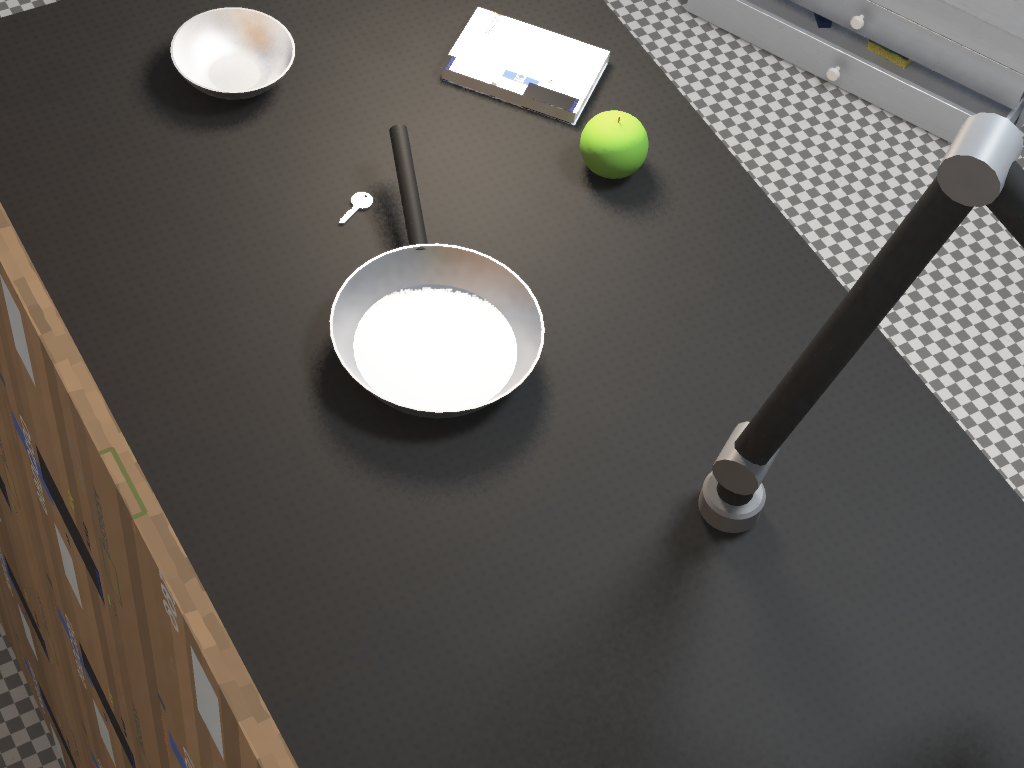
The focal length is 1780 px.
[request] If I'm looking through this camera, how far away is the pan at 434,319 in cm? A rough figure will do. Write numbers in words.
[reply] Two hundred four centimetres.
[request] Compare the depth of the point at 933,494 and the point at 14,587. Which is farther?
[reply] The point at 14,587.
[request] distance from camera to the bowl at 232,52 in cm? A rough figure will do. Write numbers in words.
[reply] Two hundred twenty-seven centimetres.
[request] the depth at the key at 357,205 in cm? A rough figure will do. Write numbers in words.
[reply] Two hundred fourteen centimetres.
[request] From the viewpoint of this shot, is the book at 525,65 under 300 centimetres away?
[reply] Yes.
